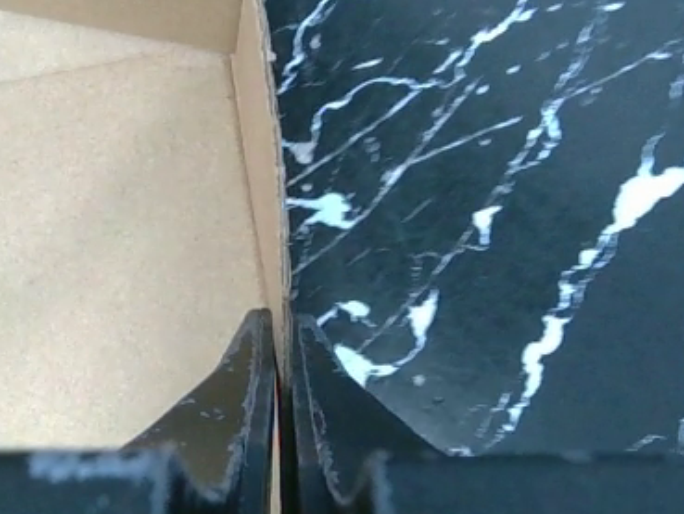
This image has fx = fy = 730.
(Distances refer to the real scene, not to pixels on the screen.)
As the crow flies, the point at 306,0 to the point at 655,438 is 6.7 inches.
The 3D distance between the point at 304,127 and the point at 629,386 comes to 5.0 inches.
The point at 466,60 has a depth from the camera of 8.5 inches.
The range from the camera to the point at 629,386 is 9.1 inches.
